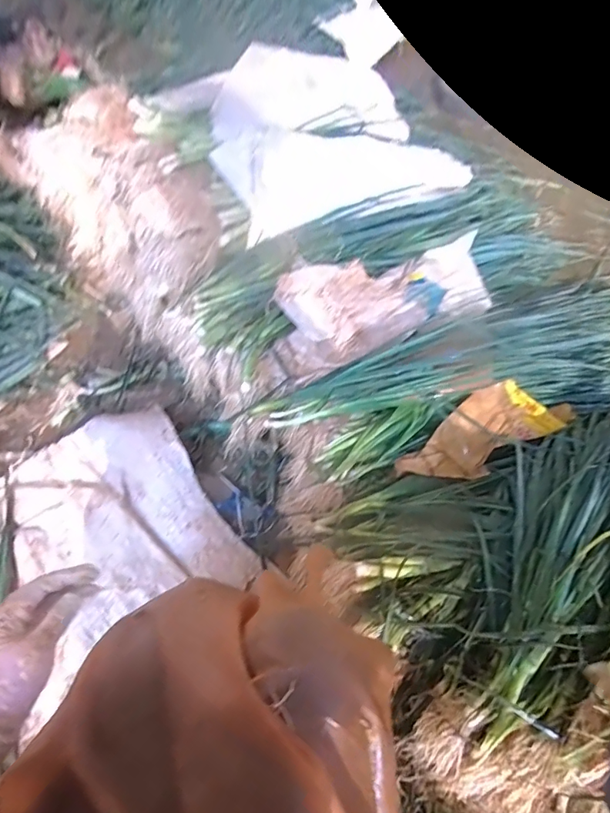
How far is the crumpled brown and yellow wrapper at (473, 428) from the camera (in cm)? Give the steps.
Edges: (395, 469), (574, 416)
Real span: about 34.3 cm
Span in pixels = sqrt((574 - 395)^2 + (469 - 416)^2) = 187 px
Focal length: about 460 px
Distance from the camera = focal length * real span / span in pixels = 460 * 34.3 / 187 = 84.4 cm
